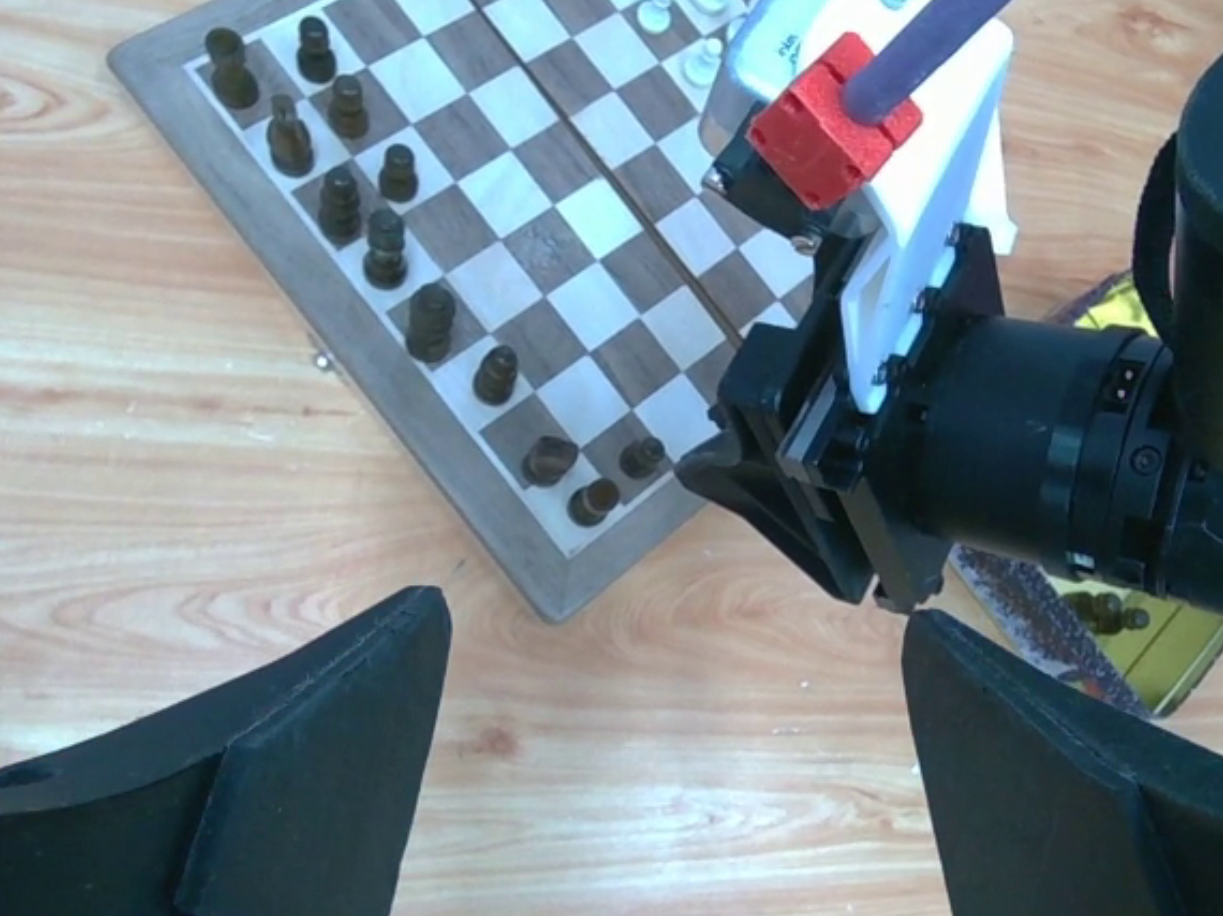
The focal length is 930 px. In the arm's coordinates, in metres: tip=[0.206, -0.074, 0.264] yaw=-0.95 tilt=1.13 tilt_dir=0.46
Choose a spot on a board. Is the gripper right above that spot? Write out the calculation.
Board: pixel (554, 254)
Where the gripper would land: (483, 678)
Gap right in the image ≈ 0.015 m
Gap up in the image ≈ 0.181 m
Image right, in the arm's axes = (cos(yaw), sin(yaw)) = (cos(-0.95), sin(-0.95)) = (0.582, -0.813)
Image up, in the arm's axes = (-sin(yaw), cos(yaw)) = (0.813, 0.582)
Move = gap right * image right + gap up * image up = 0.015 * (0.582, -0.813) + 0.181 * (0.813, 0.582) = (0.156, 0.093) m
Target = tip + move = (0.206, -0.074) + (0.156, 0.093) = (0.362, 0.019) m
Distance to move = sqrt(0.156^2 + 0.093^2) = 0.182 m
Lined up (within 0.02 m)? 0.182 >= 0.02, so no
